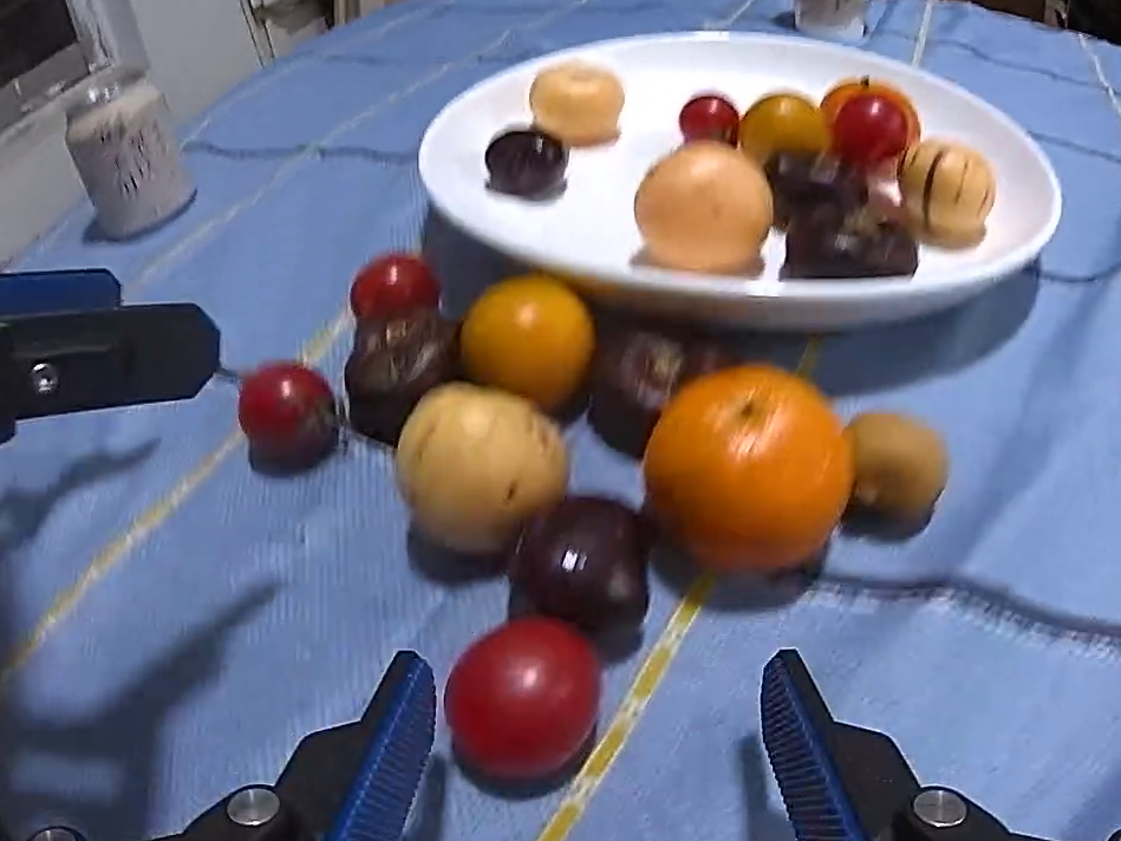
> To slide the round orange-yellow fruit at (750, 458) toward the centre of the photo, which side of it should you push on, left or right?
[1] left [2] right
2
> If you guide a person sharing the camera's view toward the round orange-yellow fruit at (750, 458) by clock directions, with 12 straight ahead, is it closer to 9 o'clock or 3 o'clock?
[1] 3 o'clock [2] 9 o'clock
1
